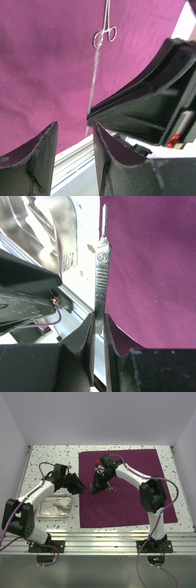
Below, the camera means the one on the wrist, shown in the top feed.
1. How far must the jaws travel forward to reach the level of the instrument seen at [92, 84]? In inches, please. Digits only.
6.6
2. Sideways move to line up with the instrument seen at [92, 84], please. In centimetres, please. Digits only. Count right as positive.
+2.6
